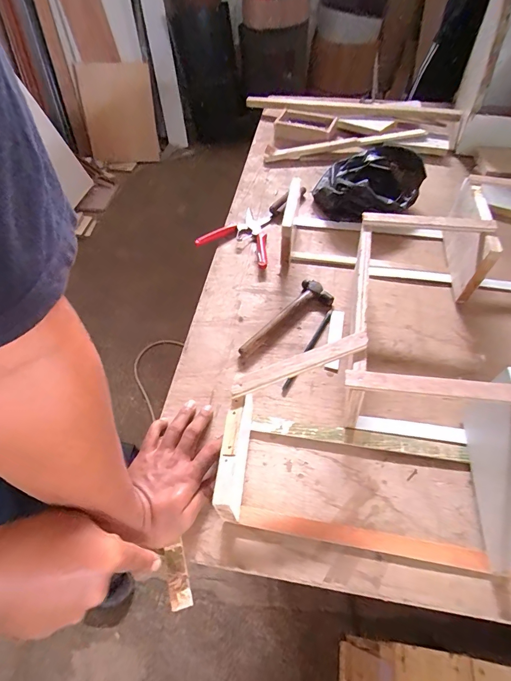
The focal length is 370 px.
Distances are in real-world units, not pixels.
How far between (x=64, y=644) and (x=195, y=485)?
0.837 m

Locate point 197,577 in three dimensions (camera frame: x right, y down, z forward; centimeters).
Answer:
(-15.7, 64.2, 99.7)

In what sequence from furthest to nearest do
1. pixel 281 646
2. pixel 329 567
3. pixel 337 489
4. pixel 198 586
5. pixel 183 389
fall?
pixel 198 586
pixel 281 646
pixel 183 389
pixel 337 489
pixel 329 567

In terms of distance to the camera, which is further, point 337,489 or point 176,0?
point 176,0

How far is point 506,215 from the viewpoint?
68.6 centimetres

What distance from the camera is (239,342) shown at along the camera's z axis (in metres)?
0.573

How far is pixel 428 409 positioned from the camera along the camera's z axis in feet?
1.615

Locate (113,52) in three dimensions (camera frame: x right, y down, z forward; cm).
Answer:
(-69.4, -140.4, 179.2)

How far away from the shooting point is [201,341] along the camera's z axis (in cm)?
57.7

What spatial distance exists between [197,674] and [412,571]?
0.794 m

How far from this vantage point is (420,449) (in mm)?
463

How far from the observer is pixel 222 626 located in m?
0.930

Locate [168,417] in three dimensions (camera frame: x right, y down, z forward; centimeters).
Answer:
(-11.9, 10.6, 50.6)

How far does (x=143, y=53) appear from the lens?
1.802 m

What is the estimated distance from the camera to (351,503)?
435 millimetres

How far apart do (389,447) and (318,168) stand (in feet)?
2.014

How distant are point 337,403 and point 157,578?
84.1 centimetres

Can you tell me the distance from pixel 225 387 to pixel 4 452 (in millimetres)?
311

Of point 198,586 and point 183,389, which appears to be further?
point 198,586

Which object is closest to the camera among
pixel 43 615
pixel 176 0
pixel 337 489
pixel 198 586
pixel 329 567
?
pixel 43 615

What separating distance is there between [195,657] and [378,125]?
4.424ft

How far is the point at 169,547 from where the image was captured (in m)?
0.411

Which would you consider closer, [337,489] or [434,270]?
[337,489]
